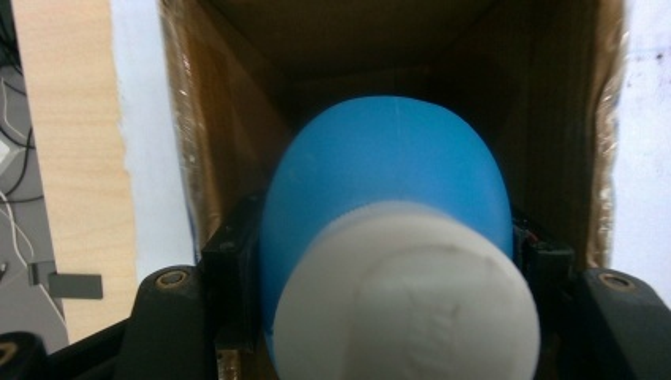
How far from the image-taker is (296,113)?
230 millimetres

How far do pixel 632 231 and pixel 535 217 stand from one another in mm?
226

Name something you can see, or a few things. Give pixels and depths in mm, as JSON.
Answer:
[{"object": "blue bottle", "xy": [388, 181], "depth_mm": 71}, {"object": "white cap", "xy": [407, 295], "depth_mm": 54}]

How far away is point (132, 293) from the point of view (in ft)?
0.929

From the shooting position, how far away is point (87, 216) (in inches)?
10.93

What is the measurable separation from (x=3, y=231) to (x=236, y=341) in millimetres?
1331

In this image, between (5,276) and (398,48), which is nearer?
(398,48)

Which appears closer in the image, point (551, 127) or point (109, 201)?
point (551, 127)

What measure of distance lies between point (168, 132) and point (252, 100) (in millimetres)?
152

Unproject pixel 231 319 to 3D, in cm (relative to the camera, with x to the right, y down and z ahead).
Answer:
(-2.2, 2.7, 7.2)

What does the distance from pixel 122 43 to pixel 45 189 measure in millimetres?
138

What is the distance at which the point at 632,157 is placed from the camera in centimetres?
23.5

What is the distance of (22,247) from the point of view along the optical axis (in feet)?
3.289

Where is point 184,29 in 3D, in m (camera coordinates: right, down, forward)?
(-0.035, -0.037, 0.078)

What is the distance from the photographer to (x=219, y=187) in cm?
8.5

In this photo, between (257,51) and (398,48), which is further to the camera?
(398,48)

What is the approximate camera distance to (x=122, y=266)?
28.1cm

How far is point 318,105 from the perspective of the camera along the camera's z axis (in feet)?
0.798
